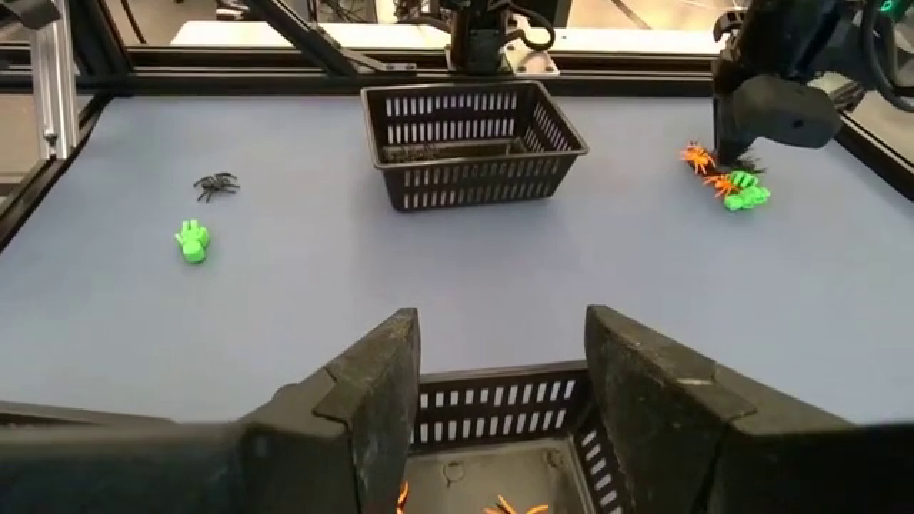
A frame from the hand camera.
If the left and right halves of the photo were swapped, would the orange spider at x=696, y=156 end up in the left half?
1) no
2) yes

2)

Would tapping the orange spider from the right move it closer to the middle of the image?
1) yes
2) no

1)

